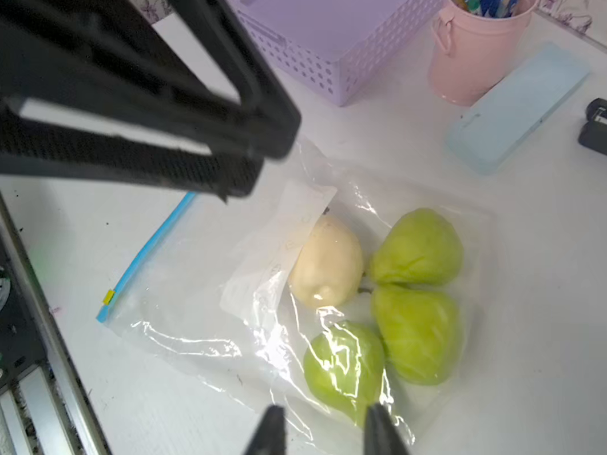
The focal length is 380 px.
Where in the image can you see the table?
(596, 341)

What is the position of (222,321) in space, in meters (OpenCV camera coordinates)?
(-0.079, 0.085, 0.385)

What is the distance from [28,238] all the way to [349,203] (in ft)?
1.20

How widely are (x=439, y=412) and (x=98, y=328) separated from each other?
1.085ft

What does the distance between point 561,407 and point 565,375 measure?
0.03 metres

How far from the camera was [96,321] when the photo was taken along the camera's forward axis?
15.72 inches

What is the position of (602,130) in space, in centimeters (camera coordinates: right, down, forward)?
(33.0, -10.1, 40.9)

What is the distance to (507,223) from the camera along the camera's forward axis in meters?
0.40

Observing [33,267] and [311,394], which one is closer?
[311,394]

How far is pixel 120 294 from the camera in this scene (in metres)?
0.41

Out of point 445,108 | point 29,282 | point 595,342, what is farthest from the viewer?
point 445,108

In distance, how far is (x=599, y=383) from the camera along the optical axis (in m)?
0.33

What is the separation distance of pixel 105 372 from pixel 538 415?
1.273 ft

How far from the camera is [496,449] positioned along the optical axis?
317mm

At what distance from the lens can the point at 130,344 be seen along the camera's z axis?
38.6 cm

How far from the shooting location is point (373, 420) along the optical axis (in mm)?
88

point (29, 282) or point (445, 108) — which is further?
point (445, 108)

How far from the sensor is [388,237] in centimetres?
35.7
